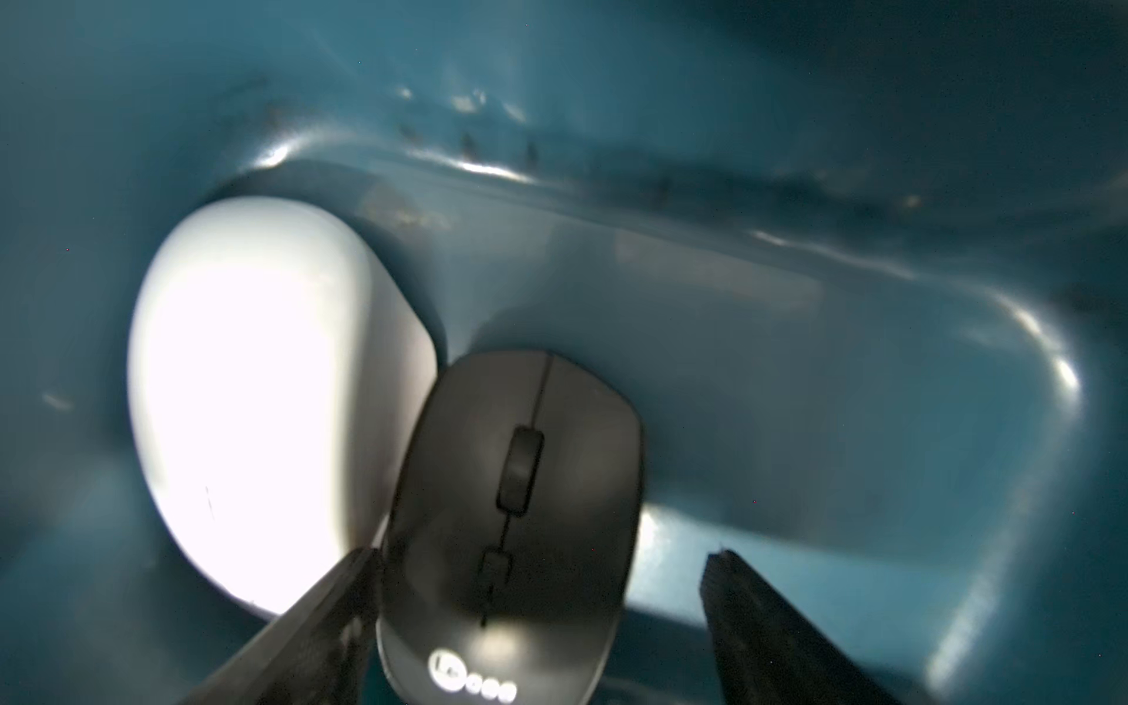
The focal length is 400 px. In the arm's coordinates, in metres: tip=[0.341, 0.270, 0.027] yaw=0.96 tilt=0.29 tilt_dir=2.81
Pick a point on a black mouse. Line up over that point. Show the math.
Black mouse: at (519, 493)
Going straight down, the gripper lands at: (550, 571)
Gap right in the picture ≈ -0.006 m
Gap up in the picture ≈ 0.023 m
Picture right, in the arm's axes = (cos(yaw), sin(yaw)) = (cos(0.96), sin(0.96)) = (0.574, 0.819)
Picture up, in the arm's axes = (-sin(yaw), cos(yaw)) = (-0.819, 0.574)
Move = gap right * picture right + gap up * picture up = -0.006 * (0.574, 0.819) + 0.023 * (-0.819, 0.574) = (-0.022, 0.008) m
Goal = tip + move = (0.341, 0.270) + (-0.022, 0.008) = (0.319, 0.278) m
Length of the move = sqrt((-0.022)^2 + 0.008^2) = 0.023 m
Lined up before moving (within 0.02 m)? 0.023 >= 0.02, so no
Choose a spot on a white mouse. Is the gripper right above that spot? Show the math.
White mouse: at (284, 368)
Going straight down, the gripper lands at: (550, 571)
Gap right in the picture ≈ -0.053 m
Gap up in the picture ≈ 0.048 m
Picture right, in the arm's axes = (cos(yaw), sin(yaw)) = (cos(0.96), sin(0.96)) = (0.574, 0.819)
Picture up, in the arm's axes = (-sin(yaw), cos(yaw)) = (-0.819, 0.574)
Move = gap right * picture right + gap up * picture up = -0.053 * (0.574, 0.819) + 0.048 * (-0.819, 0.574) = (-0.070, -0.016) m
Goal = tip + move = (0.341, 0.270) + (-0.070, -0.016) = (0.271, 0.254) m
Length of the move = sqrt((-0.070)^2 + (-0.016)^2) = 0.072 m
Lined up (within 0.02 m)? 0.072 >= 0.02, so no
